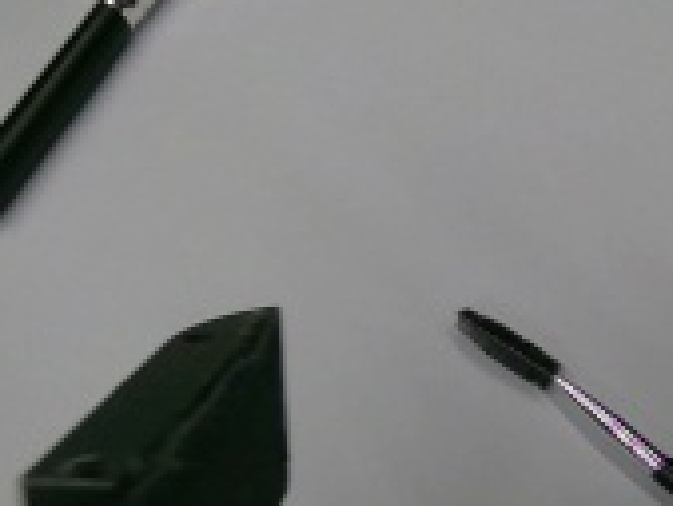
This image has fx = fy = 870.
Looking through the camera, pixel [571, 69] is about 24 centimeters away.
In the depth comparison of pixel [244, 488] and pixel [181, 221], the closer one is pixel [244, 488].
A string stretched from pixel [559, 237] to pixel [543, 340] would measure 3 centimeters.
